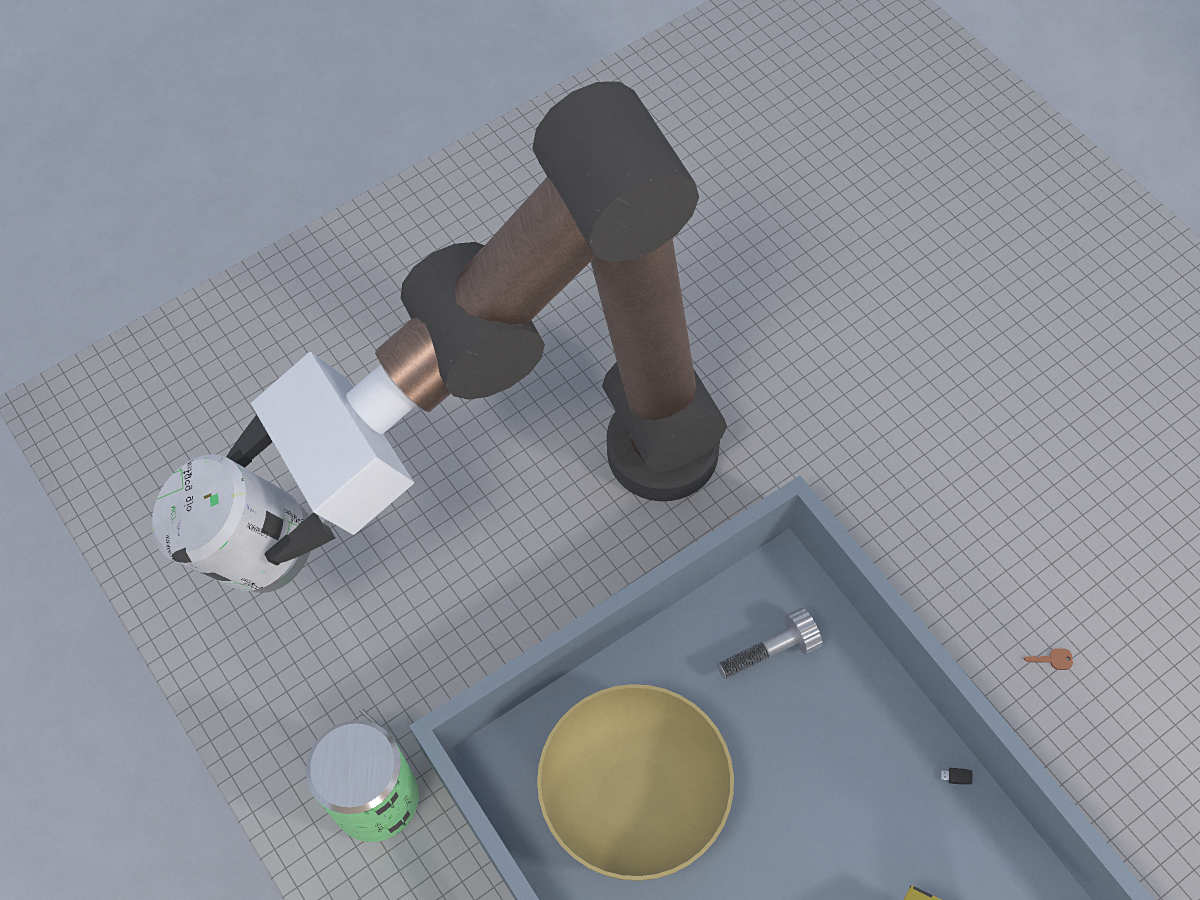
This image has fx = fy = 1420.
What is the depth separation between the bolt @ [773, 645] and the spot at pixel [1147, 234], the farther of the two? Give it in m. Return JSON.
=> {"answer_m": 0.2}
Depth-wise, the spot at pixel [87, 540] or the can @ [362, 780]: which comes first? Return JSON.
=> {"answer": "can @ [362, 780]"}
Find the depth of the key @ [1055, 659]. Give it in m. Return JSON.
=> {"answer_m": 1.2}
